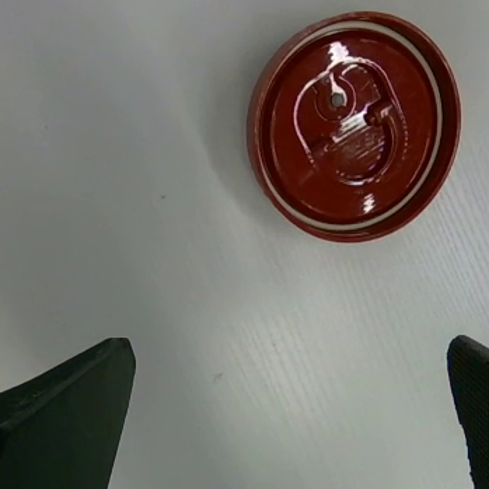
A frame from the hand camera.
What's the range from the camera to the red lid @ [353, 129], in m? Number only.
0.294

Grasp planning: width of the red lid @ [353, 129], in m? Number only.
0.116

